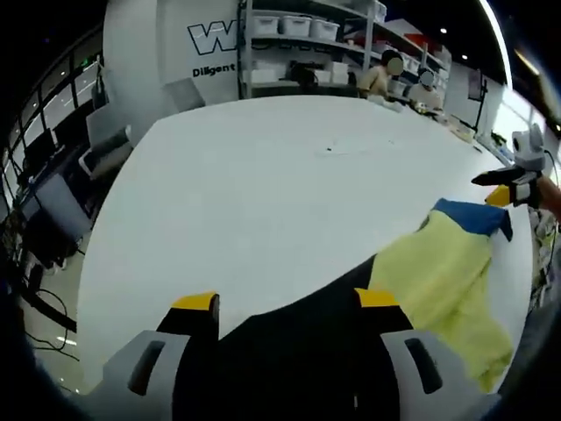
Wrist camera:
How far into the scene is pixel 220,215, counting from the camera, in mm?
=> 230 mm
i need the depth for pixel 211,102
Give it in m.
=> 1.939 m
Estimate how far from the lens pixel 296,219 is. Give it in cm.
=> 22.7 cm
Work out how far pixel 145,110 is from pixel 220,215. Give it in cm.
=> 214.6 cm
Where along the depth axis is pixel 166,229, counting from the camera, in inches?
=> 8.2 in
